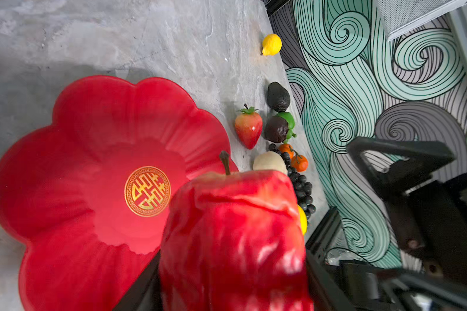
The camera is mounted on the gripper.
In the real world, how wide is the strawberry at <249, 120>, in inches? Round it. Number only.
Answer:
2
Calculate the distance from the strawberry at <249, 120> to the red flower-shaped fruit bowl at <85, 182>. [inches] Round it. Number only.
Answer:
11
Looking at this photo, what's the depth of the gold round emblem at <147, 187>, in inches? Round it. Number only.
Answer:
10
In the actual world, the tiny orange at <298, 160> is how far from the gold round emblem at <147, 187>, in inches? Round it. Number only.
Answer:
15
